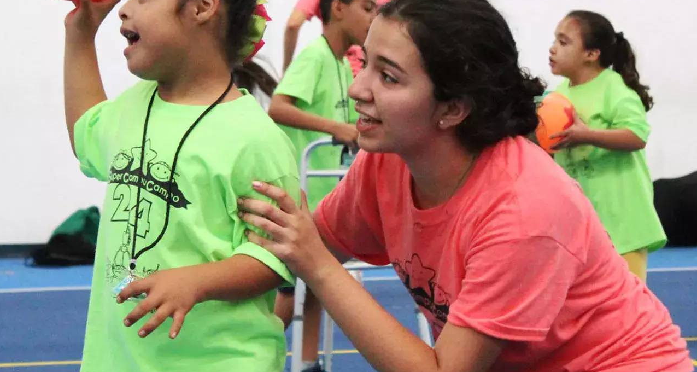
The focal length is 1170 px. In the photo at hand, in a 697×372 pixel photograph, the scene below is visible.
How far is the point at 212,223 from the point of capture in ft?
7.07

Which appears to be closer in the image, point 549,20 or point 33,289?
point 33,289

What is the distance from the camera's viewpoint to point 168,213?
215 centimetres

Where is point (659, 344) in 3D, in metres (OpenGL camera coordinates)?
(0.55, -0.28, -2.11)

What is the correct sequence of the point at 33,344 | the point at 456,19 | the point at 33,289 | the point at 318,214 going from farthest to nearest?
the point at 33,289 > the point at 33,344 > the point at 318,214 > the point at 456,19

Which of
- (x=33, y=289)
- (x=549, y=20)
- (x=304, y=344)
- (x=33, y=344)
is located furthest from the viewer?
(x=549, y=20)

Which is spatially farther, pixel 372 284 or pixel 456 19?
pixel 372 284

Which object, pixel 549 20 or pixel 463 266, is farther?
pixel 549 20

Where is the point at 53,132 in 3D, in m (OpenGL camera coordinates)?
(-2.24, 0.41, -8.81)

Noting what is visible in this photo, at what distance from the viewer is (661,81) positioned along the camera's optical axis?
32.6 ft

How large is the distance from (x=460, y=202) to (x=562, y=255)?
19cm

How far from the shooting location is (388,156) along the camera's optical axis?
2.19m

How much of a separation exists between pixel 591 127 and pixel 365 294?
3.09m

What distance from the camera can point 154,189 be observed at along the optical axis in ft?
7.12

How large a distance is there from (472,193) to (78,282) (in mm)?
6060

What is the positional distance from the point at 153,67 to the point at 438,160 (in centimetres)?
62

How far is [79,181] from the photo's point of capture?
29.1 ft

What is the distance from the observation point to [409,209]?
207 cm

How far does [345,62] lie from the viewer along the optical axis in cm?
484

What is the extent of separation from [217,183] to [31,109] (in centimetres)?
694

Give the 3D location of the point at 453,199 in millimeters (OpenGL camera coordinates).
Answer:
(177, -23, -1985)

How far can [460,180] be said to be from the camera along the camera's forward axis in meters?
2.03

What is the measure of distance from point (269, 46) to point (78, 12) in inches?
262
